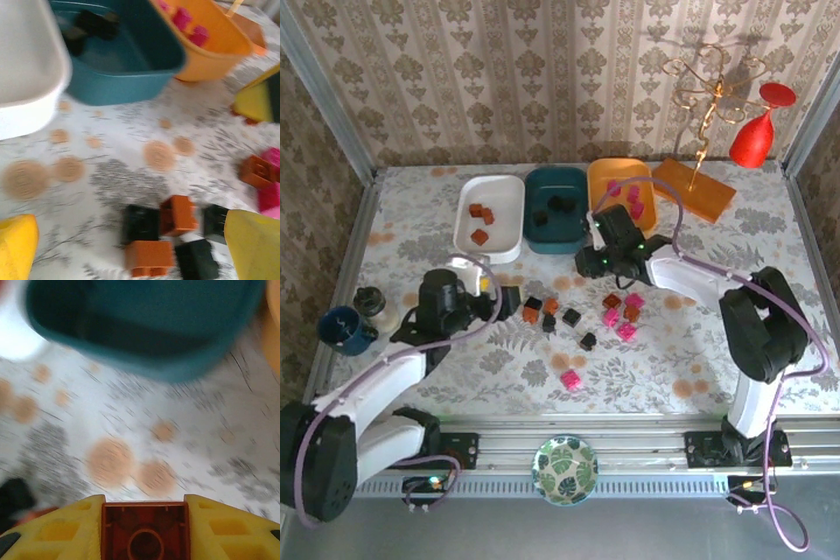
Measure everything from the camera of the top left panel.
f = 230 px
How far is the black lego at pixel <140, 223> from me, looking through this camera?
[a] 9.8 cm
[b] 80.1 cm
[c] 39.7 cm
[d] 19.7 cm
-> d
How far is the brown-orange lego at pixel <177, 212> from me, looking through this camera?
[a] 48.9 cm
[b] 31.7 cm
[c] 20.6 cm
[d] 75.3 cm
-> c
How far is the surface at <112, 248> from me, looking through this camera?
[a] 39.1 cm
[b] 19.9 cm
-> b
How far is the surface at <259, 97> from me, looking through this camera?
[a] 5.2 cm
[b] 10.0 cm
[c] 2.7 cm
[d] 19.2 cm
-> d
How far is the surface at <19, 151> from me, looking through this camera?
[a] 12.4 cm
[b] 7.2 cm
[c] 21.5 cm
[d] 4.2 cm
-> c
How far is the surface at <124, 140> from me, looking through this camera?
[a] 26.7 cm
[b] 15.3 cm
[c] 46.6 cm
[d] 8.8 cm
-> a
